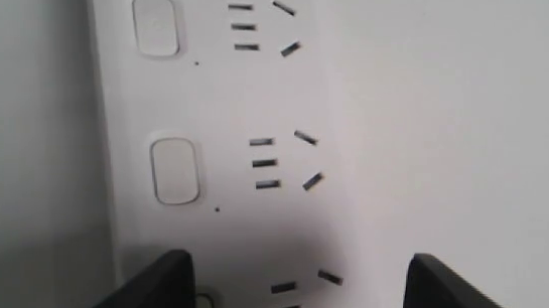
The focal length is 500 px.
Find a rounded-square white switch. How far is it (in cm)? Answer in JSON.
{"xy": [154, 11], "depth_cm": 13.1}
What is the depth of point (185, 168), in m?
0.128
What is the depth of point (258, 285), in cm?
12.9
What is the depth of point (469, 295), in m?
0.096
